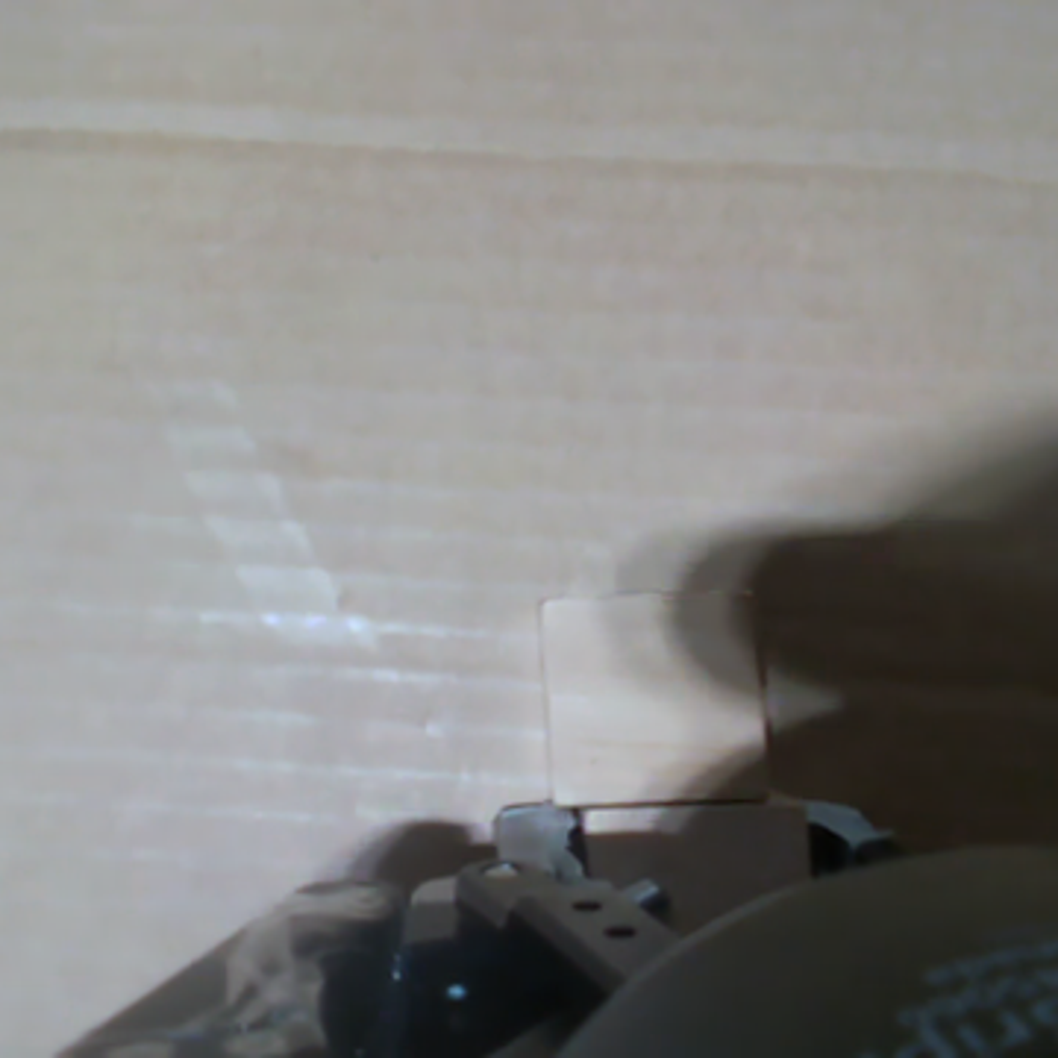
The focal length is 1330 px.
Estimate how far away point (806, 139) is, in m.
0.229
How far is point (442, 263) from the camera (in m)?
0.230
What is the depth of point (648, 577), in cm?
22.1
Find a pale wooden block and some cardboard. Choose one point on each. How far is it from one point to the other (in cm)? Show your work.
Pale wooden block: pixel (656, 703), depth ≈ 20.9 cm
Cardboard: pixel (430, 307), depth ≈ 22.9 cm
Offset in the image plane ≈ 7.5 cm
Depth offset = 22.9 − 20.9 = 2.0 cm
Straight-line distance = √(offset in the image plane² + depth offset²) = √(7.5² + 2.0²) = 7.8 cm
